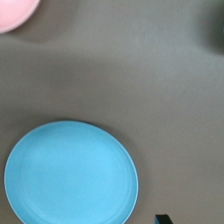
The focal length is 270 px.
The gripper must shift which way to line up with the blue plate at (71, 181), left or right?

left

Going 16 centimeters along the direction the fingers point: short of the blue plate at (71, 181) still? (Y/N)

Y

